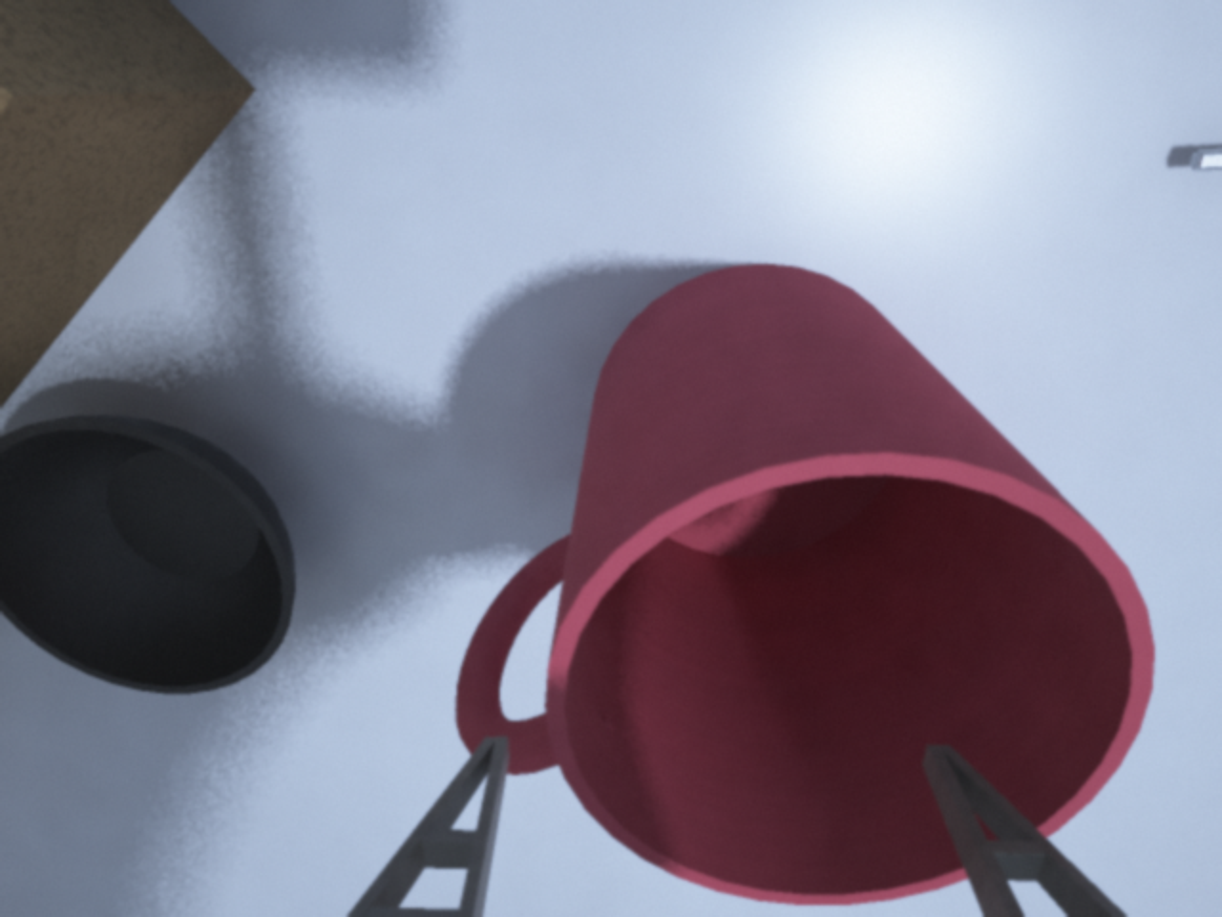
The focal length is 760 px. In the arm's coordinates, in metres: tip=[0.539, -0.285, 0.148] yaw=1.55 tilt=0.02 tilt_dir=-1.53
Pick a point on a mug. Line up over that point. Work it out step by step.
Mug: at (810, 606)
Going straight down, the gripper lands at: (686, 464)
Error right in the picture ≈ 0.033 m
Error up in the picture ≈ -0.027 m
Picture right, in the arm's axes = (cos(yaw), sin(yaw)) = (cos(1.55), sin(1.55)) = (0.021, 1.000)
Picture up, in the arm's axes = (-sin(yaw), cos(yaw)) = (-1.000, 0.021)
Move = error right × picture right + error up × picture up = 0.033 × (0.021, 1.000) + (-0.027) × (-1.000, 0.021) = (0.028, 0.032) m
New position = tip + move = (0.539, -0.285) + (0.028, 0.032) = (0.567, -0.253) m
Length of the move = √(0.028² + 0.032²) = 0.043 m
Lined up to begin with (within 0.02 m)? 0.043 ≥ 0.02, so no
